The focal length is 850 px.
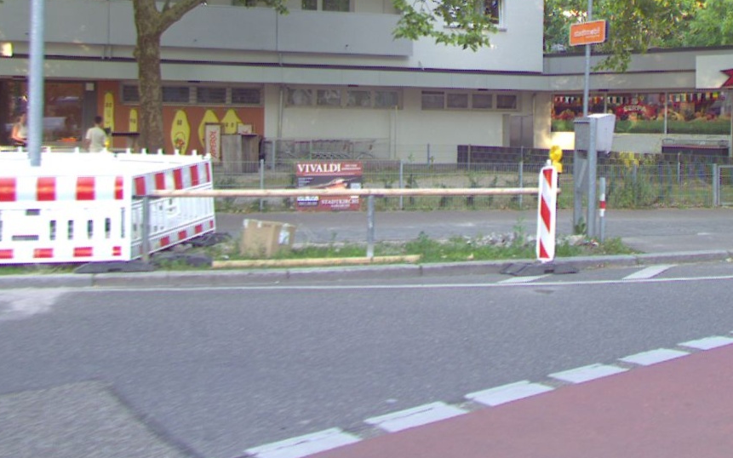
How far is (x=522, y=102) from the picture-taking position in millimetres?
31587

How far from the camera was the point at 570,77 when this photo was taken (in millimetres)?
29102

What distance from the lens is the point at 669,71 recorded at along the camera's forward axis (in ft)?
87.9

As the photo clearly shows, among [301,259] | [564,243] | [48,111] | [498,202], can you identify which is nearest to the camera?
[301,259]

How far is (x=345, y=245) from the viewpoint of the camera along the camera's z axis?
1077 centimetres

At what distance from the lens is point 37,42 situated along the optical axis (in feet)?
88.6

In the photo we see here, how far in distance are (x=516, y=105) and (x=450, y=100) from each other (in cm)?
264

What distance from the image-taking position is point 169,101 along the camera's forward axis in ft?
93.3

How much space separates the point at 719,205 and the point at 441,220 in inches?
269

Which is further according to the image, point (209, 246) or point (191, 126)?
point (191, 126)

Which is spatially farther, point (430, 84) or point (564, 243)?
point (430, 84)

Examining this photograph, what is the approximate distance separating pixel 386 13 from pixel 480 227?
18.4 meters

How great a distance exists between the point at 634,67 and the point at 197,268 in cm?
2417

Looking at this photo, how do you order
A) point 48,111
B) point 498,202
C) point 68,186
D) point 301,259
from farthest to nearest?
point 48,111
point 498,202
point 301,259
point 68,186

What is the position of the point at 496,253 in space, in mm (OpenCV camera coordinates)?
(1581, 271, 10213)

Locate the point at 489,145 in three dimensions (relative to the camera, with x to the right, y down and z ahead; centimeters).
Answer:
(398, -259, 2710)

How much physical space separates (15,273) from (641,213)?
34.8 feet

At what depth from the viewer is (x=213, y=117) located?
1126 inches

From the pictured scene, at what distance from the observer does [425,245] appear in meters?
10.8

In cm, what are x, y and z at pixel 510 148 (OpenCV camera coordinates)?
(458, -246, 2657)

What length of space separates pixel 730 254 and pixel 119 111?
21554mm

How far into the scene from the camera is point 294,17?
28.5 metres

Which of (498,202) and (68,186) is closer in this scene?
(68,186)
